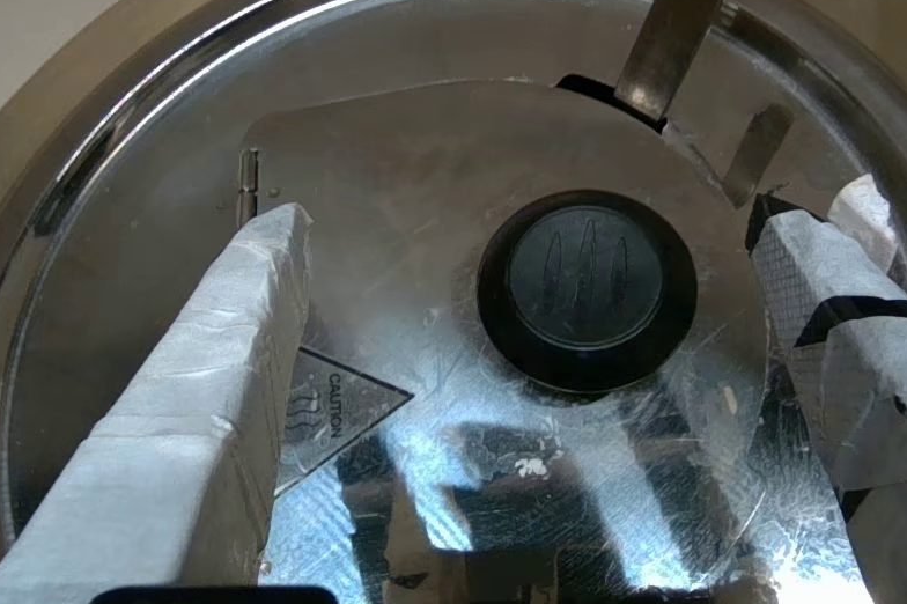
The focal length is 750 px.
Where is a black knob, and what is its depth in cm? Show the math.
Location: (585, 287)
Opposite edges: (504, 223), (668, 357)
Apparent span = √((668 − 504)² + (357 − 223)²) = 212 px
True span ≈ 4.3 cm
Depth = focal length × true span ÷ apparent span = 750 × 4.3 ÷ 212 = 15.2 cm
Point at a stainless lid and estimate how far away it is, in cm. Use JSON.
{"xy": [423, 148], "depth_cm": 17.3}
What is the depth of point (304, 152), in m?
0.18
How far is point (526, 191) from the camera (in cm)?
16.6
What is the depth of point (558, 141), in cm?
17.2
